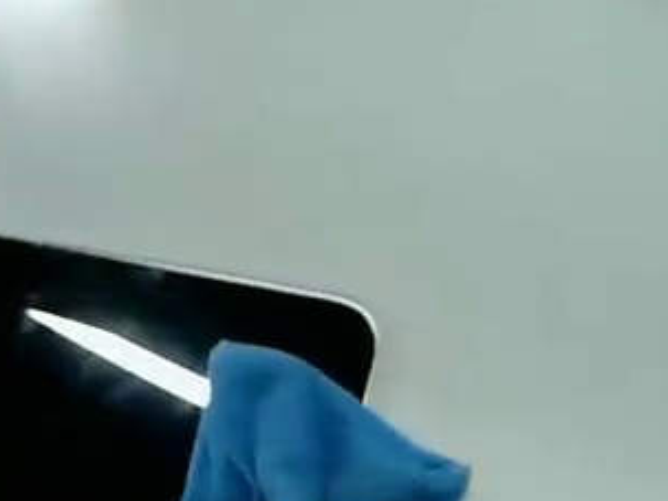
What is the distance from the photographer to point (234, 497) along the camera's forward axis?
0.354 ft

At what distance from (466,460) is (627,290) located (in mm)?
99

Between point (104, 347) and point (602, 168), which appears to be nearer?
point (104, 347)

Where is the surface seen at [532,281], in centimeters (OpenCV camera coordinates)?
(7.6, 1.0, 16.7)

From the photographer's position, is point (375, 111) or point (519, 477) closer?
point (519, 477)

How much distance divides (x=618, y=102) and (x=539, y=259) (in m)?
0.147

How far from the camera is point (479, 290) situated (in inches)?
6.53

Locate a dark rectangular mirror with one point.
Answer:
(65, 431)

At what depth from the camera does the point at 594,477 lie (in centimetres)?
12.4

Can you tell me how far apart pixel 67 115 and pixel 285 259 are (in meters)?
0.194

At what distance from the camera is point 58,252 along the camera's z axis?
184mm

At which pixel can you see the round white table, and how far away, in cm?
[585,144], 21.2 cm

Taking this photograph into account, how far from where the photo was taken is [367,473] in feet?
0.352

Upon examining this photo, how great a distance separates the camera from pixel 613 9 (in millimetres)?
322

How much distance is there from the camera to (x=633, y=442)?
0.424ft

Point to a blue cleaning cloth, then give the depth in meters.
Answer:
[287, 453], 0.107 meters

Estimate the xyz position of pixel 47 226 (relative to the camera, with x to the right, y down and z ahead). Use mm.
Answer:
(-141, -16, 200)

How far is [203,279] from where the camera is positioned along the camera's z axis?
0.555 ft

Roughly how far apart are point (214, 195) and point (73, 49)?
0.246 meters

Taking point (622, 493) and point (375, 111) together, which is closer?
point (622, 493)
